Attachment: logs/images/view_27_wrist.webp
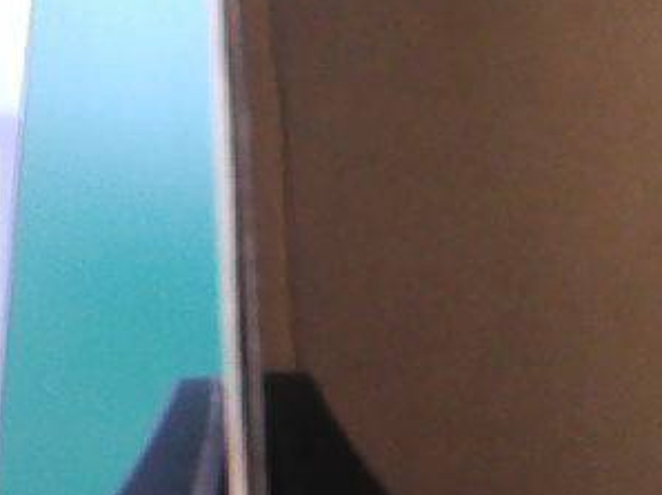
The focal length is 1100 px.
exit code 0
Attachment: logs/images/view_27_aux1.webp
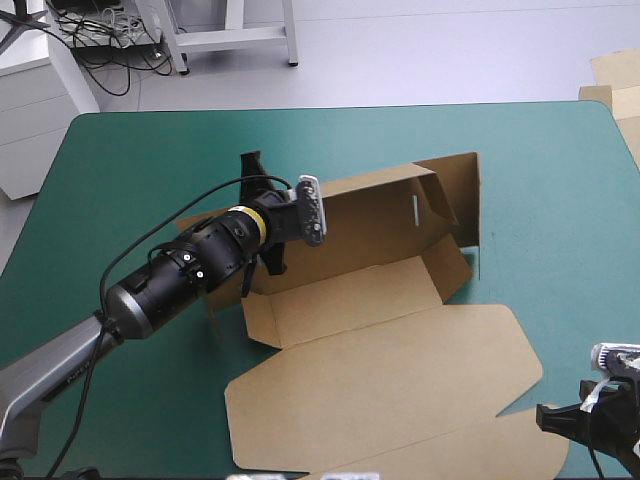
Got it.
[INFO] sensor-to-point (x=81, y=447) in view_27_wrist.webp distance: 477mm
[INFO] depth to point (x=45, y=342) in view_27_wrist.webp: 495mm
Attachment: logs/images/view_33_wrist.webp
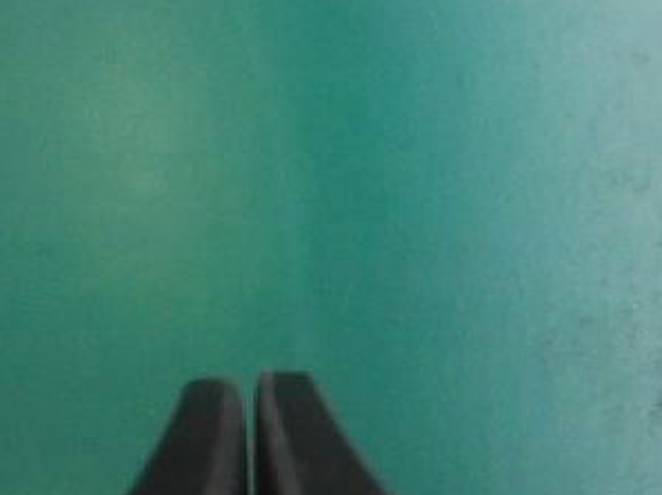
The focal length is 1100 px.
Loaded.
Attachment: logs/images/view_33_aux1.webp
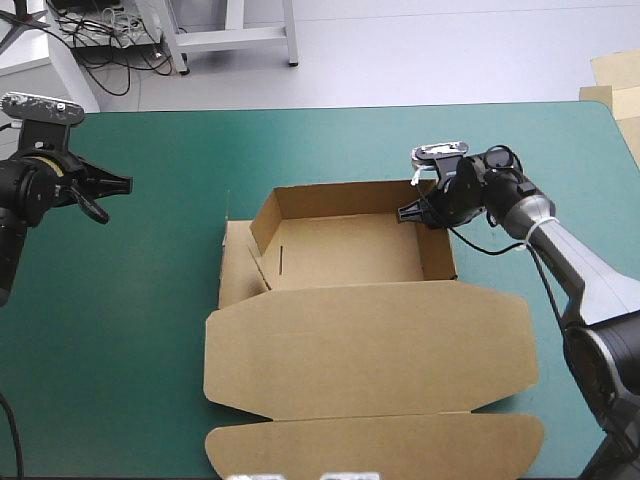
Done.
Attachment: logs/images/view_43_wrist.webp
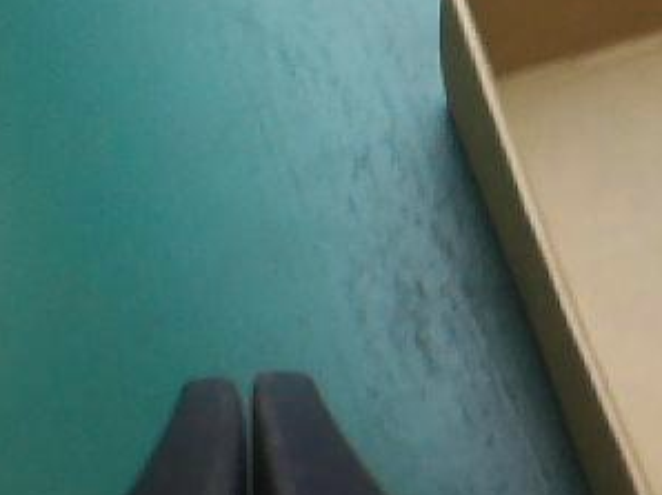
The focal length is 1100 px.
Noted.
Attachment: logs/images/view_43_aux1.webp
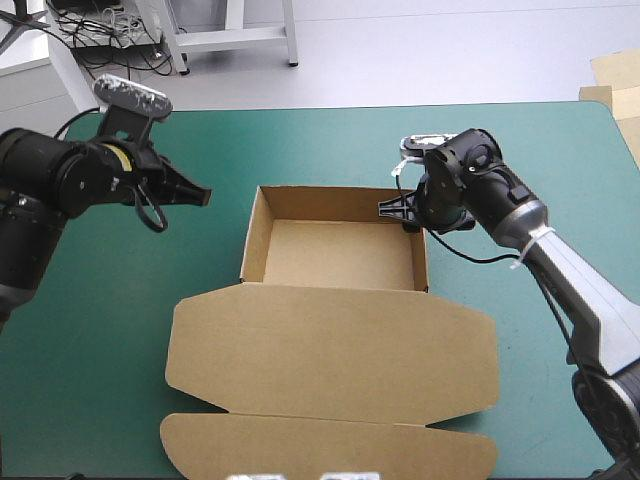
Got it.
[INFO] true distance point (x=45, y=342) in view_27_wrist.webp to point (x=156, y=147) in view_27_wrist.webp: 119mm
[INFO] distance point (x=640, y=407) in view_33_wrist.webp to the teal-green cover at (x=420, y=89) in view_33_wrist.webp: 144mm
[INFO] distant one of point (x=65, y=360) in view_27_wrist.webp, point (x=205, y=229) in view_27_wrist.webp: point (x=65, y=360) in view_27_wrist.webp
